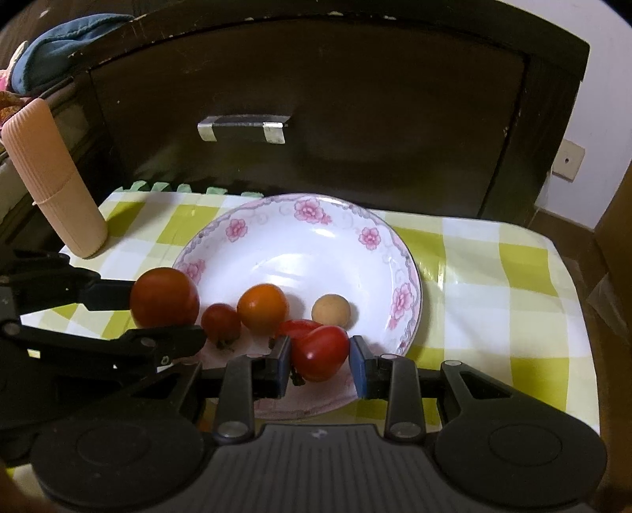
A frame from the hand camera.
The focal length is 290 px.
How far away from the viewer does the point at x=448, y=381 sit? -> 0.077 meters from the camera.
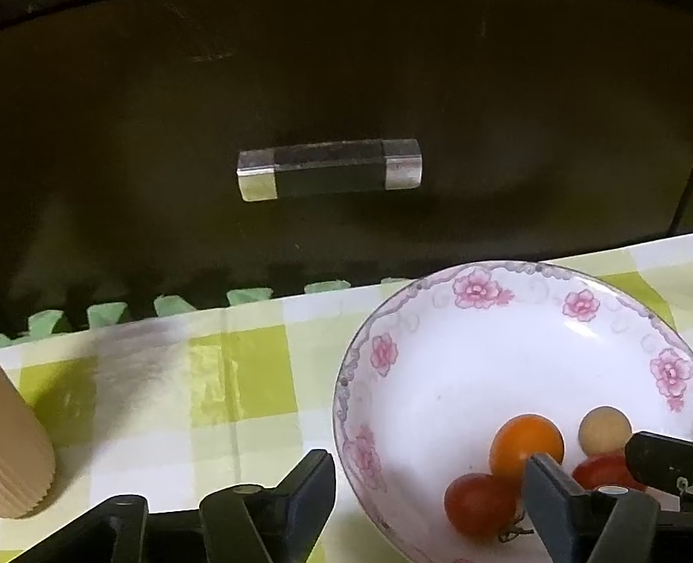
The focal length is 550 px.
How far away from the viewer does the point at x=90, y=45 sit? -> 0.223 meters from the camera.
